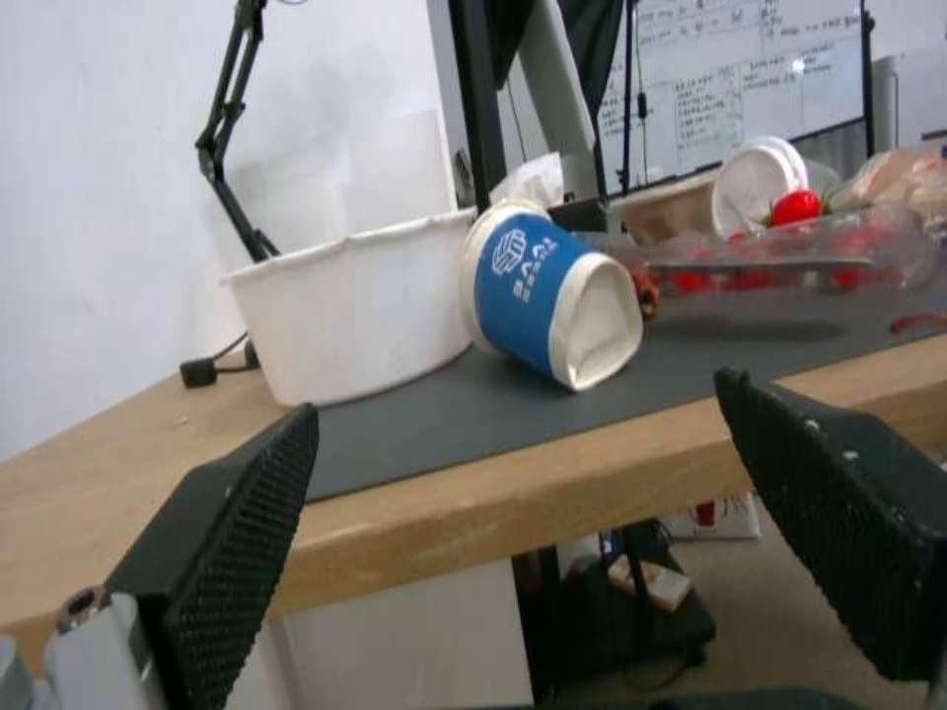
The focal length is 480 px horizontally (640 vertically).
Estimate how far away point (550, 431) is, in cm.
23.6
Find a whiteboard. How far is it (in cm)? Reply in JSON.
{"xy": [735, 70], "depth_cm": 248.3}
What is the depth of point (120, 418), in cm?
54.0
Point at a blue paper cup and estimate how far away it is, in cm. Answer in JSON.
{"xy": [547, 302], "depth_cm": 27.1}
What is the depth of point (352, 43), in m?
0.758
